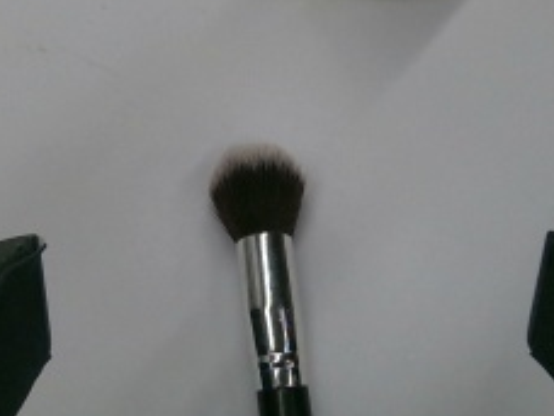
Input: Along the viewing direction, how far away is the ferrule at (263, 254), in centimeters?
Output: Somewhere near 17.7cm.
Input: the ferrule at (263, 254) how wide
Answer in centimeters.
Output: Around 1.5cm across.
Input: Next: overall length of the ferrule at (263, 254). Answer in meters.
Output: 0.049m, roughly.
